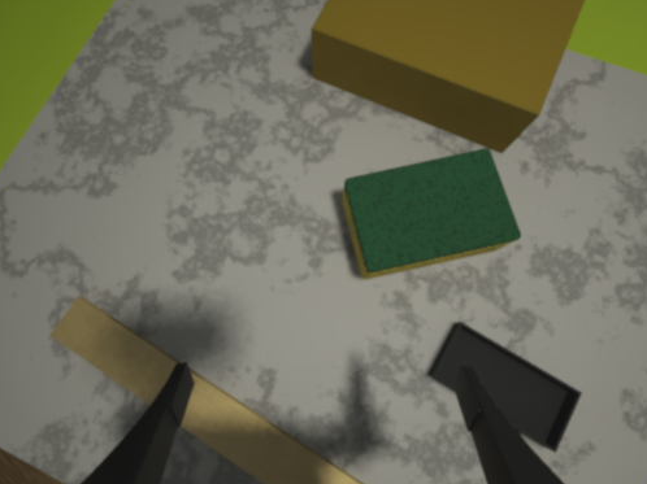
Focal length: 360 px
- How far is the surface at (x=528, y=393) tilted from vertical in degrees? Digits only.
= 90
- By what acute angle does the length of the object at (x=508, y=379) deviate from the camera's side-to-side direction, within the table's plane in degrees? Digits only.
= 31
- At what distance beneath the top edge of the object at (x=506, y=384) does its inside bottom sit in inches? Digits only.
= 0.4
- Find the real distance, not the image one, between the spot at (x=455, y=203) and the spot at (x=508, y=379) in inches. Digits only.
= 4.7
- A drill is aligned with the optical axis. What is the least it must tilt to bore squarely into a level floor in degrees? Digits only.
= 15
